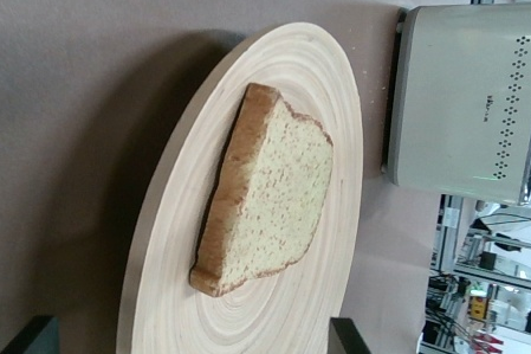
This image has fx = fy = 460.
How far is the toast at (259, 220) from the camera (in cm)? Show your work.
Actual size ≈ 10.7 cm
Opposite edges: (240, 285), (294, 110)
Size in pixels = √((294 - 240)² + (285 - 110)²) = 183 px
Depth = focal length × actual size / size in pixels = 460 × 10.7 / 183 = 26.9 cm
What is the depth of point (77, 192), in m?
0.200
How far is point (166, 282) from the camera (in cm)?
22.4
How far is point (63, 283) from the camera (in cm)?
20.0
